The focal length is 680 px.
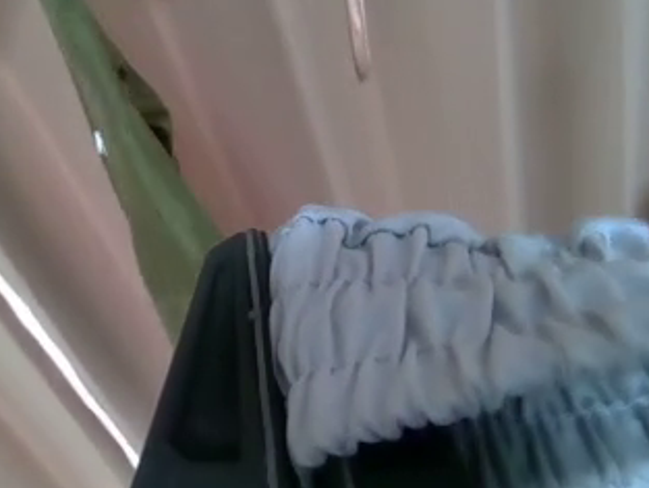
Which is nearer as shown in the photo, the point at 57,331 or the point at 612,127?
the point at 57,331

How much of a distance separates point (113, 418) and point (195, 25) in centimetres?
48.2

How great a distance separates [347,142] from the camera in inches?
30.20

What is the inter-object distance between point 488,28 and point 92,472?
2.392 ft

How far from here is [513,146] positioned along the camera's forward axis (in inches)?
33.51

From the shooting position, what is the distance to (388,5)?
70.3 centimetres

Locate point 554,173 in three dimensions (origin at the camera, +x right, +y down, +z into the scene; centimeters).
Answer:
(27.9, -8.6, 89.9)

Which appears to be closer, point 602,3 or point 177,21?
point 177,21

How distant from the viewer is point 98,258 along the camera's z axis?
0.73m

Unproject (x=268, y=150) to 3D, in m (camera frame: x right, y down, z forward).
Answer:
(-0.063, -0.100, 0.735)

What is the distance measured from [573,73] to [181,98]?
17.68 inches

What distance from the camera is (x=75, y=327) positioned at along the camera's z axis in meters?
0.72

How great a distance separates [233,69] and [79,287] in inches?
11.21

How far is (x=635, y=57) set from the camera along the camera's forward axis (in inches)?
33.40

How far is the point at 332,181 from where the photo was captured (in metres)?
0.79

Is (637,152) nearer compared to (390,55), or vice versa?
(390,55)

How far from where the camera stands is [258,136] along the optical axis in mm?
721

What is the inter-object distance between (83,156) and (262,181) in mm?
194

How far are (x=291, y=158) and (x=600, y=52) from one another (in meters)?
0.37

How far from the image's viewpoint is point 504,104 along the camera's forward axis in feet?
2.67

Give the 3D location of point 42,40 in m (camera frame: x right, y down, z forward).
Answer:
(-0.259, -0.188, 0.602)
